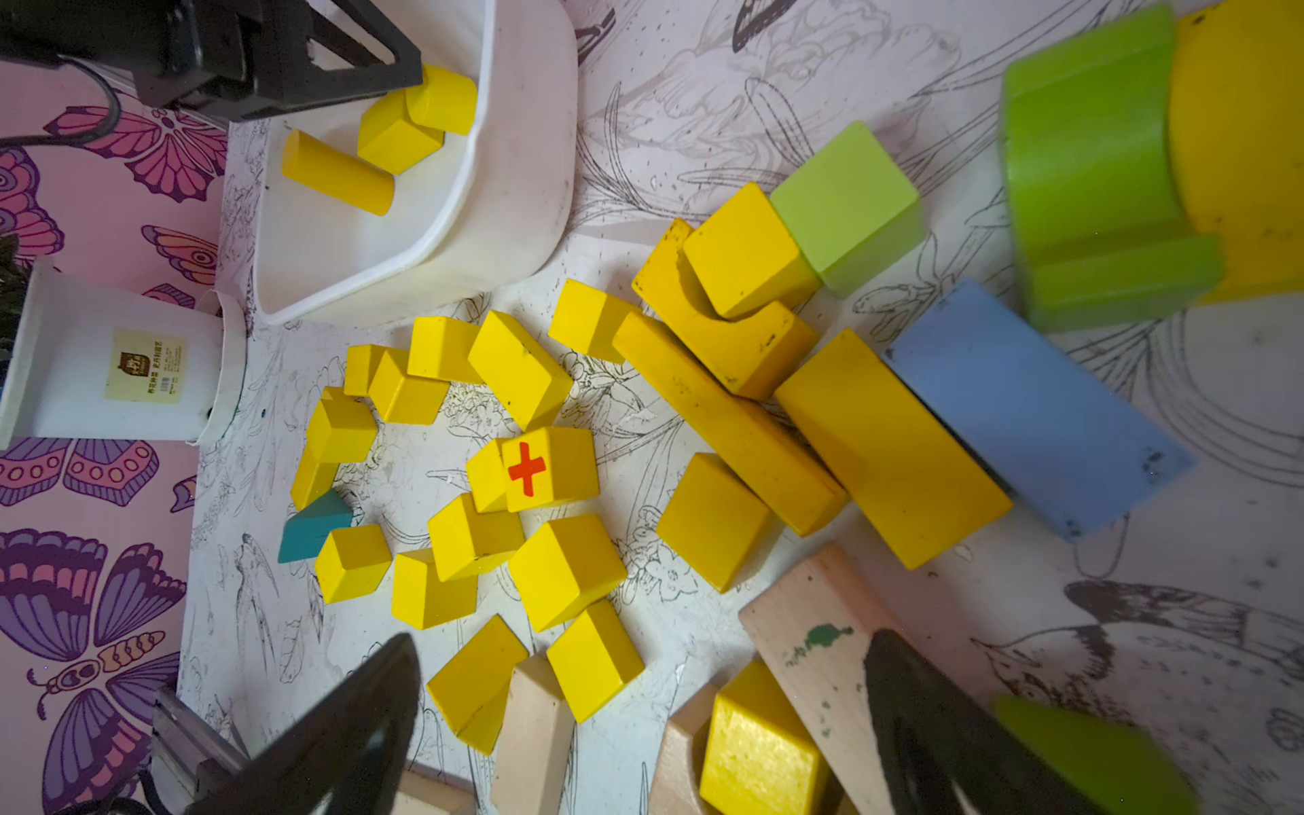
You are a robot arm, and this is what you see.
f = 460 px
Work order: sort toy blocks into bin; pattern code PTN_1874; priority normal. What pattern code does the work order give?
PTN_1874
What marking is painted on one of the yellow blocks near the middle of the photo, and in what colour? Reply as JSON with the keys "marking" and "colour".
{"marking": "cross", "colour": "red"}
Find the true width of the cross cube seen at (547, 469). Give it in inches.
1.5
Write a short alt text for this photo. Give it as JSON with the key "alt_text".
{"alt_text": "Many yellow toy blocks, with a few in other colours, scattered on a patterned white surface beside a white bin, with black gripper parts in view."}
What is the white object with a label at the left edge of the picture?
a plant pot
